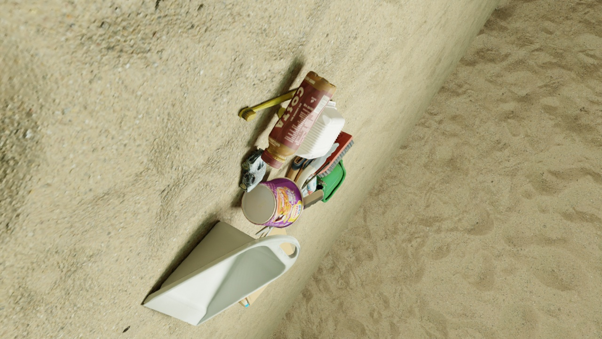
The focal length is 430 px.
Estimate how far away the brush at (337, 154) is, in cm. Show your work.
Edges: (347, 133), (321, 177)
Actual size parallel to the image plane ≈ 13.8 cm
Size in pixels = sqrt((347 - 321)^2 + (177 - 133)^2) = 51 px
Distance from the camera = focal length * actual size / size in pixels = 430 * 13.8 / 51 = 116.4 cm
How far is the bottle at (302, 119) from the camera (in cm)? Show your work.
Edges: (323, 78), (267, 164)
Actual size parallel to the image plane ≈ 17.8 cm
Size in pixels = sqrt((323 - 267)^2 + (164 - 78)^2) = 103 px
Distance from the camera = focal length * actual size / size in pixels = 430 * 17.8 / 103 = 74.3 cm
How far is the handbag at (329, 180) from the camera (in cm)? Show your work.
Edges: (342, 159), (323, 202)
Actual size parallel to the image plane ≈ 14.3 cm
Size in pixels = sqrt((342 - 323)^2 + (202 - 159)^2) = 47 px
Distance from the camera = focal length * actual size / size in pixels = 430 * 14.3 / 47 = 130.8 cm
